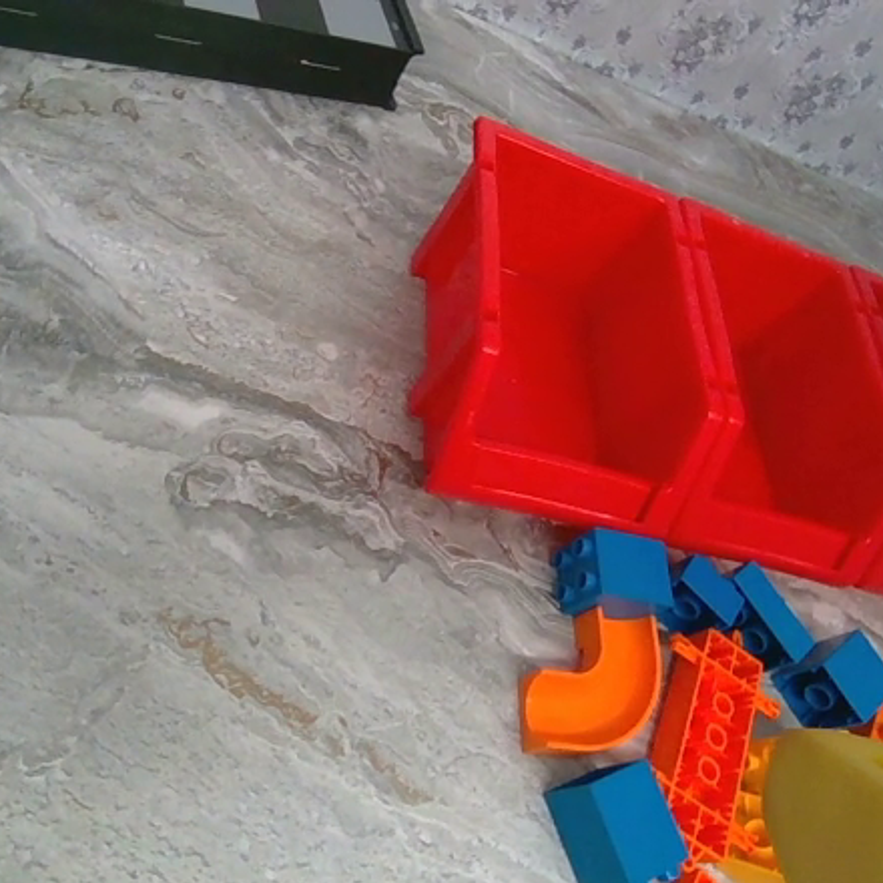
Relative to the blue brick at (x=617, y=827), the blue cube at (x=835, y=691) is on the right in the image.
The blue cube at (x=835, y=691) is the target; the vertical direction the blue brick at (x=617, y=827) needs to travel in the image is up.
